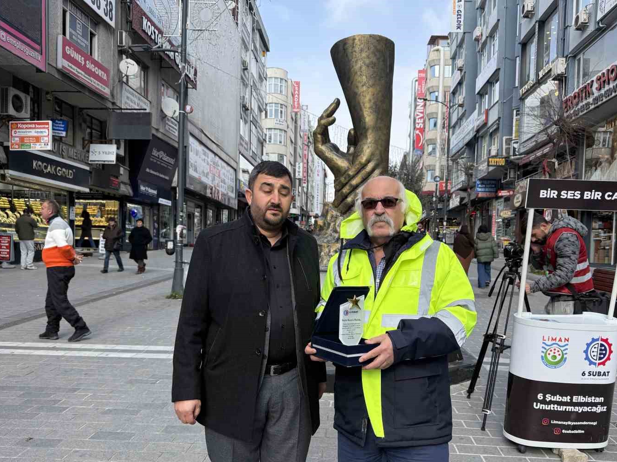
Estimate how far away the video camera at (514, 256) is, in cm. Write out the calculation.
Edge pixels: (513, 242), (513, 271)
Real size ≈ 26.4 cm
Size in the image = 271 - 242 = 29 px
Focal length ≈ 550 px
Depth = focal length · real size / size in the image = 550 · 26.4 / 29 = 500.7 cm
